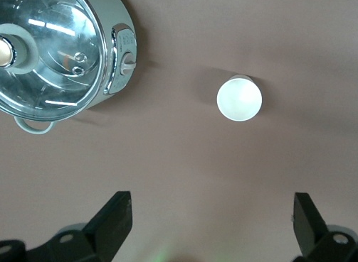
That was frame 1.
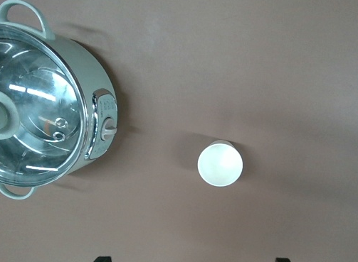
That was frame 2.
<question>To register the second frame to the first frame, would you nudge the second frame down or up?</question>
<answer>up</answer>
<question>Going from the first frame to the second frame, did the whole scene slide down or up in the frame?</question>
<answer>down</answer>
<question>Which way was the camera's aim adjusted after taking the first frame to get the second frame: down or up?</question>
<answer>up</answer>
